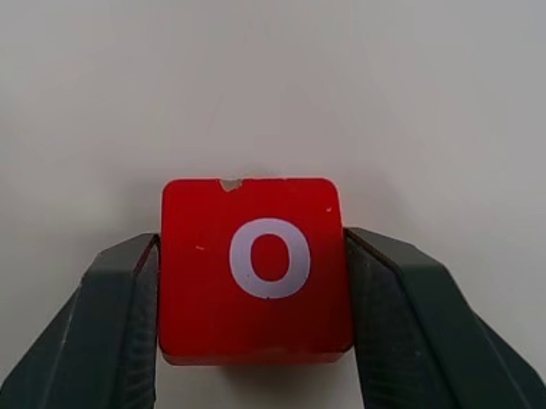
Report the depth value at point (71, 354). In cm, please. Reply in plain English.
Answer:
Roughly 6.4 centimeters.
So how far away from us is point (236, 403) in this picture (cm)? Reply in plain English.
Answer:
Close to 10.8 centimeters.
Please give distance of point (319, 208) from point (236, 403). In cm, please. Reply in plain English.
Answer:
~4.1 centimeters
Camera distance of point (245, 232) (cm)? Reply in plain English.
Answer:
It's about 9.9 centimeters away.
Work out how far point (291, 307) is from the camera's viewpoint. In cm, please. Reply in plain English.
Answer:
About 9.5 centimeters from the camera.
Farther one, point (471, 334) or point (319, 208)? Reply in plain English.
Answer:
Point (319, 208) is further.
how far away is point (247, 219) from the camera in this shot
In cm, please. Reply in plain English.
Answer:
That's 9.9 centimeters.
